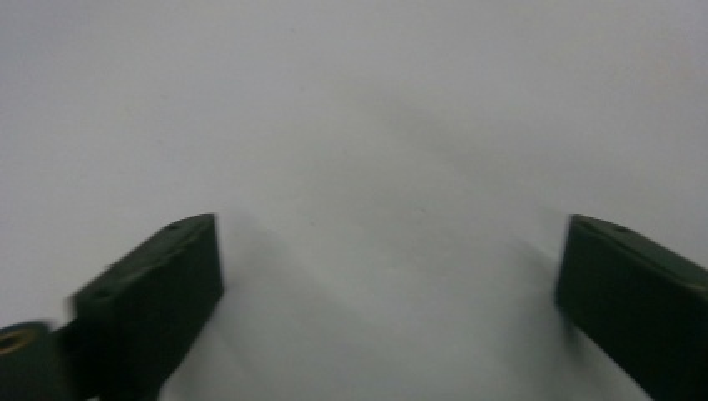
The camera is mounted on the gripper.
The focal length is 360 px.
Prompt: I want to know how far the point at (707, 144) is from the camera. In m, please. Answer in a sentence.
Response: Its depth is about 0.127 meters.

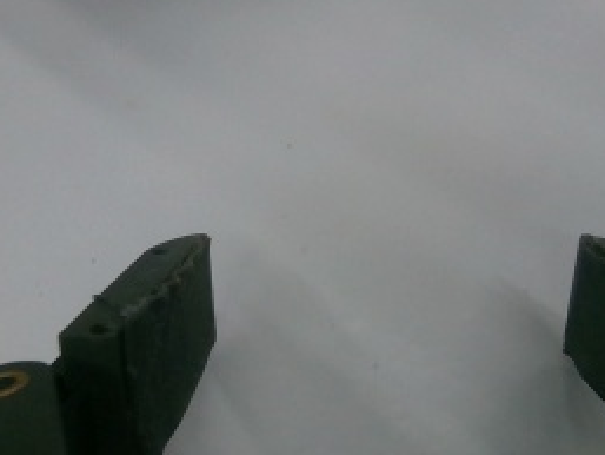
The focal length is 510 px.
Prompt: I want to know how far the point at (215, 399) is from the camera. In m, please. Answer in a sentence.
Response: Its depth is about 0.112 meters.

